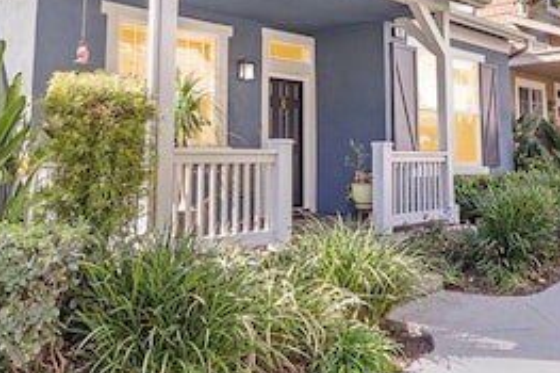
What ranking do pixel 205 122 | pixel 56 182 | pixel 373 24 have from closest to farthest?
pixel 56 182
pixel 205 122
pixel 373 24

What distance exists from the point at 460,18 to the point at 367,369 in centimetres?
734

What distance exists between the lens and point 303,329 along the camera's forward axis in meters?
3.96

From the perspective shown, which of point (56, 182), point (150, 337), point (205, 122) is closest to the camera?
point (150, 337)

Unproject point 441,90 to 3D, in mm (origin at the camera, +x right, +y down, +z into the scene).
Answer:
(2052, -1217, 7522)

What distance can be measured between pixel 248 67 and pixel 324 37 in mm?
1633

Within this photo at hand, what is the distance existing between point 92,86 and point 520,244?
4.60 meters

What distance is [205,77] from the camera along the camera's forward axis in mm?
7908

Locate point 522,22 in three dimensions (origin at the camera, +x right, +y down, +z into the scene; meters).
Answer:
(5.23, -3.52, 12.47)

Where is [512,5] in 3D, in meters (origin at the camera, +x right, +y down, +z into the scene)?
(5.41, -4.20, 13.47)

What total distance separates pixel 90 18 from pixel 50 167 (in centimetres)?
260

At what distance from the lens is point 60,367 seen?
3.51m

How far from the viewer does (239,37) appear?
8.22 m

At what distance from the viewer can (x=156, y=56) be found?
4.93 metres

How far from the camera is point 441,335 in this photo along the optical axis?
4.64m

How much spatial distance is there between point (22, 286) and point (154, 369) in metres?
0.78

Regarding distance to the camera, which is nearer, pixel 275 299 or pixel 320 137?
pixel 275 299

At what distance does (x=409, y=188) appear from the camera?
7392mm

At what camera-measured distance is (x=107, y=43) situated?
6.93 meters

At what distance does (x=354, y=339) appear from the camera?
157 inches

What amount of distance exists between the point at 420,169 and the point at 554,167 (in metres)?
3.87

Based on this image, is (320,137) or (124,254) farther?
(320,137)

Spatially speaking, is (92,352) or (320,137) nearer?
(92,352)
